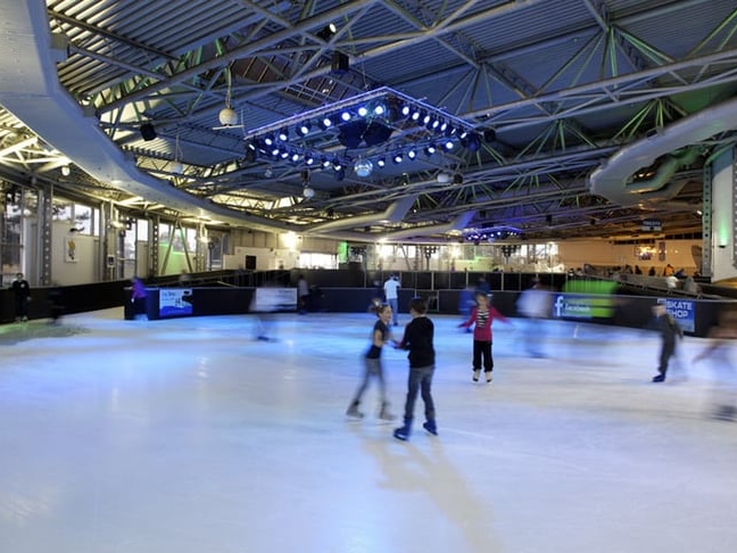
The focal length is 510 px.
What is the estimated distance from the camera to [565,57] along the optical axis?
9794mm

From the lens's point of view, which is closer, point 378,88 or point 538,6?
point 538,6

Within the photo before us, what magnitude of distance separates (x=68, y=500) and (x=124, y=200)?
939 inches

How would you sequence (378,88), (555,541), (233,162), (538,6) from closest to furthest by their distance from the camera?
1. (555,541)
2. (538,6)
3. (378,88)
4. (233,162)

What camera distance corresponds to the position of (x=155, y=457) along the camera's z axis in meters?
4.44

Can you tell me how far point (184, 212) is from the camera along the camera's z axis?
2337 cm

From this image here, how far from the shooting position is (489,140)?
504 inches

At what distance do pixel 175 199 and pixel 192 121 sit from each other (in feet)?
23.7

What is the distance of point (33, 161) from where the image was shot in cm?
1589

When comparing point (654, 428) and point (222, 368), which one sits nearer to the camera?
point (654, 428)

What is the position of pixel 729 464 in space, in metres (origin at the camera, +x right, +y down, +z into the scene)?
(3.12, 1.62, 4.31)

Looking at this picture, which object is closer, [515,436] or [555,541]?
[555,541]

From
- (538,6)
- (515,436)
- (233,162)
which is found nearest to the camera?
(515,436)

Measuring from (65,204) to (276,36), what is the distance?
19.3m

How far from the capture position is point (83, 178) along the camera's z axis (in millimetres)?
20785

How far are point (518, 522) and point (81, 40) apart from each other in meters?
8.78

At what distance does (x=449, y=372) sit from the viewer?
8.50 meters

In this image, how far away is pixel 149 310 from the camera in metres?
16.8

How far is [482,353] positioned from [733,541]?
16.0 feet

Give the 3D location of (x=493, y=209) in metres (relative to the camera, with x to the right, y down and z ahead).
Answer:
(7.22, -3.86, 29.23)

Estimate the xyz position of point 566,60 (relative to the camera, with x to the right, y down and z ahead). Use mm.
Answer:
(3920, -4255, 9925)

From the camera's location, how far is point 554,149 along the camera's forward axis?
610 inches

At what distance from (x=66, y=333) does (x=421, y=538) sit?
12816 mm
